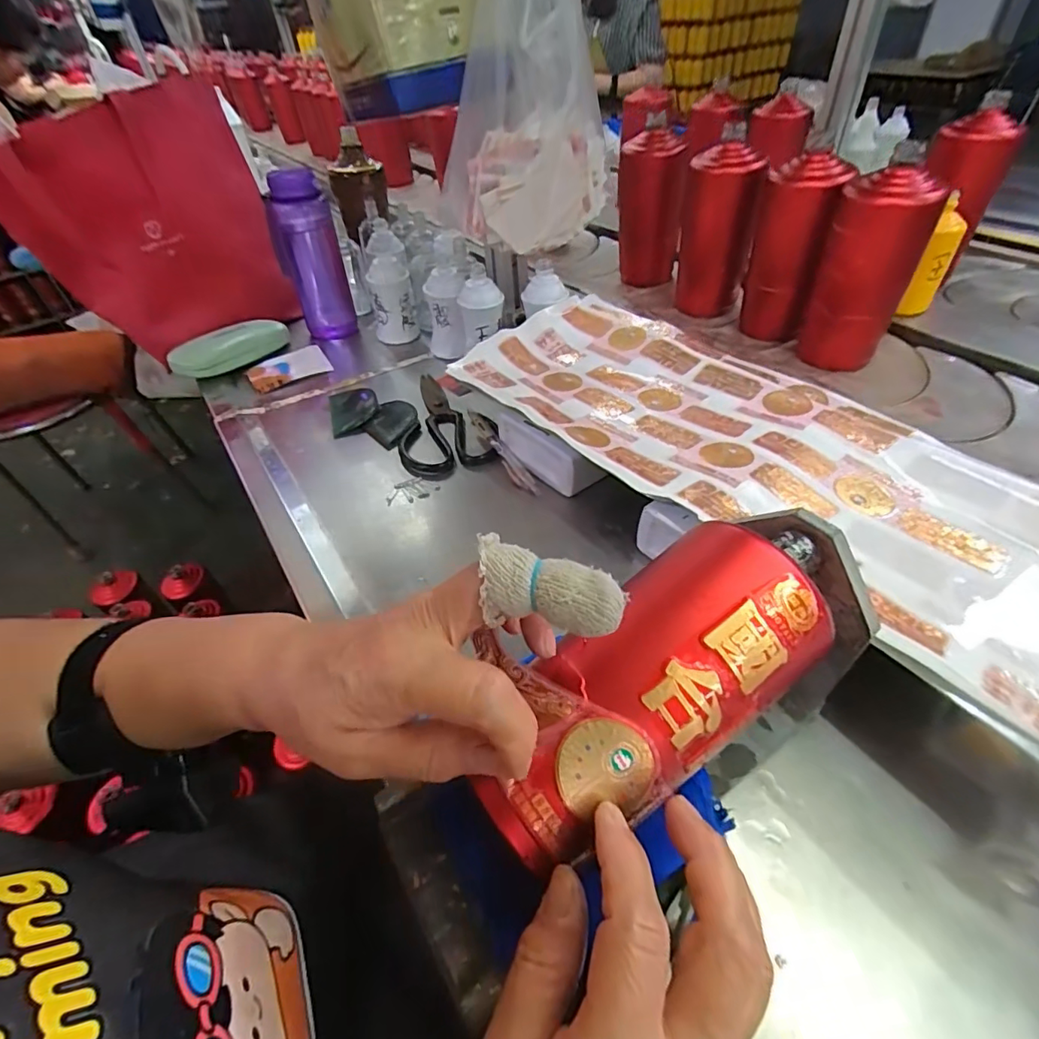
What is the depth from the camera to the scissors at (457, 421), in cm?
57.7
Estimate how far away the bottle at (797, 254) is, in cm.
57.7
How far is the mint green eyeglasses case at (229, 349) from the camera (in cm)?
67.1
